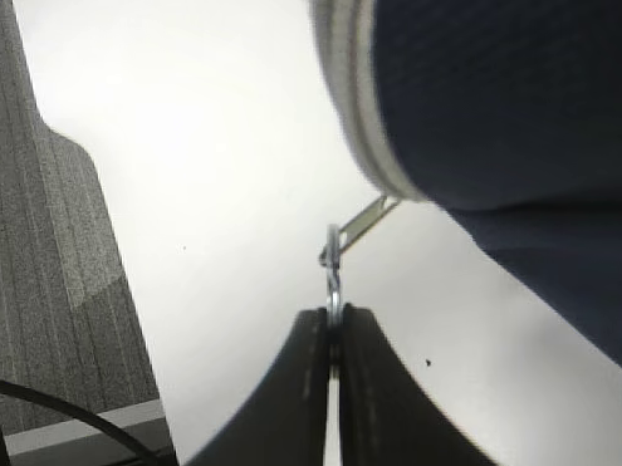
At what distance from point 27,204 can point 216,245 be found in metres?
1.500

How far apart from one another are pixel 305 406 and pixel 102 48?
0.326m

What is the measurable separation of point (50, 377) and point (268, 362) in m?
1.287

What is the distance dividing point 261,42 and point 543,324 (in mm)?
190

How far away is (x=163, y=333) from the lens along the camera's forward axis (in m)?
0.271

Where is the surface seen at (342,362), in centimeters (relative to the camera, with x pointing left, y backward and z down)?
(-0.5, -9.9, 2.1)

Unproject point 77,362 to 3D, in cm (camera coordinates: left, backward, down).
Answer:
(50.0, -136.3, 27.7)

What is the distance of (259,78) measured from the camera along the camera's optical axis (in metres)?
0.296

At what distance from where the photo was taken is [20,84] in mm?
1806

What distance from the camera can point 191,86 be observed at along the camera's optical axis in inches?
12.44

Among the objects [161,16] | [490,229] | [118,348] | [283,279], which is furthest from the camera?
[118,348]

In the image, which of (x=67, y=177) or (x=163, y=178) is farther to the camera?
(x=67, y=177)

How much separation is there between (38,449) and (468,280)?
553mm

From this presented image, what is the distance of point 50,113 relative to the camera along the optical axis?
1.175ft

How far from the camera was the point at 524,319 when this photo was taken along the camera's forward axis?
204 millimetres

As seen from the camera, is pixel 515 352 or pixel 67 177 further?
pixel 67 177

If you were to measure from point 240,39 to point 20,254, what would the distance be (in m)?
1.422

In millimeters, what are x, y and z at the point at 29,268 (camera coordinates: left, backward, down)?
(674, -1526, 84)

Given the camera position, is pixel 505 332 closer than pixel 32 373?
Yes

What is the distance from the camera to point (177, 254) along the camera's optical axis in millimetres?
283

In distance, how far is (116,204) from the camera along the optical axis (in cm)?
31.0

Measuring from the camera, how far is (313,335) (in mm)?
103

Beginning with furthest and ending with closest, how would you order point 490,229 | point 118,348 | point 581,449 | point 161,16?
point 118,348
point 161,16
point 581,449
point 490,229
